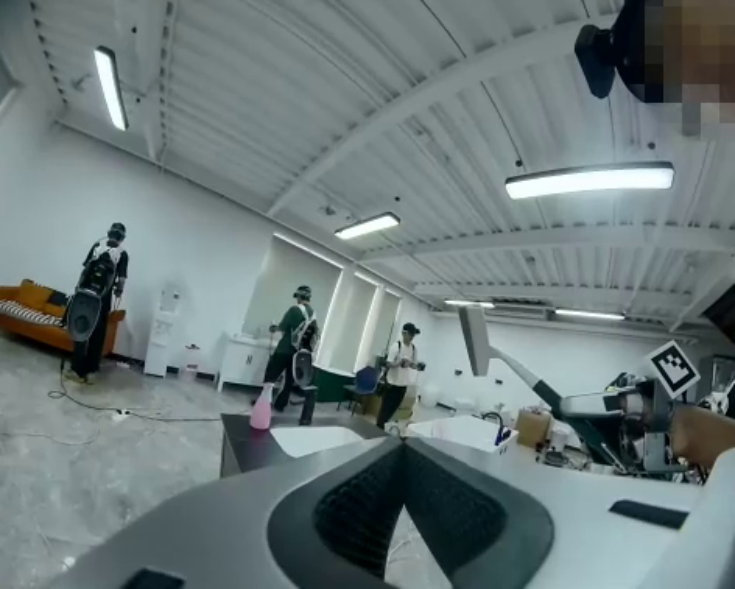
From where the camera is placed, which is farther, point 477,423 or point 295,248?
point 295,248

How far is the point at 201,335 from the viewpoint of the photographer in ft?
10.213

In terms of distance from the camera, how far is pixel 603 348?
122.63 inches

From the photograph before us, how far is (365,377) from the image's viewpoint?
12.440ft

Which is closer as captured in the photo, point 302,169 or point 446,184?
point 446,184

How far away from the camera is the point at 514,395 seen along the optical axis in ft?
13.319

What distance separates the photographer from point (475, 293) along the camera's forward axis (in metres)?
4.269

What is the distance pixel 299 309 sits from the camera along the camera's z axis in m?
2.998

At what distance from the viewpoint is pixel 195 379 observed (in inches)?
115.83

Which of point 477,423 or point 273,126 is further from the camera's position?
point 477,423

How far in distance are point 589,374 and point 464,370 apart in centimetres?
274.9

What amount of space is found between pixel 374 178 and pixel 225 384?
344.3 cm

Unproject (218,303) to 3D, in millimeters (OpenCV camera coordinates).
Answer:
(-2208, 89, 3299)

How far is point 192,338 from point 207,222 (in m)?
1.673

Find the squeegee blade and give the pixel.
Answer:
(472, 338)

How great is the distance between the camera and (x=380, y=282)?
5.335m

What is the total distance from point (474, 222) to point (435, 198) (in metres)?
0.563

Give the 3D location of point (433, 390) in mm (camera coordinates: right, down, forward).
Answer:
(1571, 2335, 5238)
